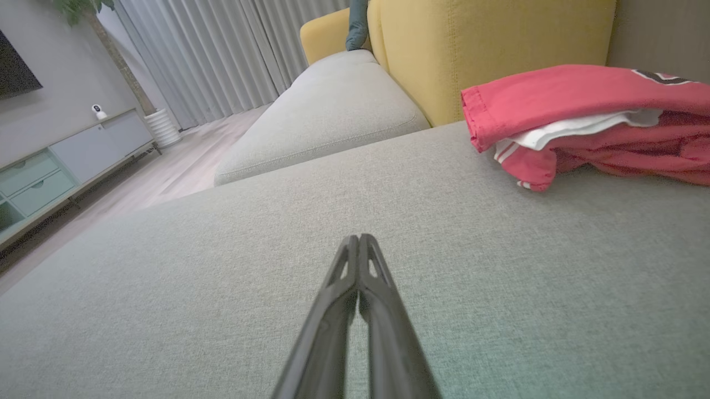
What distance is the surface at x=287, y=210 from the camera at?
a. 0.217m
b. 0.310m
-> b
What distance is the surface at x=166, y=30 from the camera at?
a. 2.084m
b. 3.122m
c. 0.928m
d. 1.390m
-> b
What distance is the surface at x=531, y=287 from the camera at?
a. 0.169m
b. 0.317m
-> a
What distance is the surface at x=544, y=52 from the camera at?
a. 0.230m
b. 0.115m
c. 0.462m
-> c
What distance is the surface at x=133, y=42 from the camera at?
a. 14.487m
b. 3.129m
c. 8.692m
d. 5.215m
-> b
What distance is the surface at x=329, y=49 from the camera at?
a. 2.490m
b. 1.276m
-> a
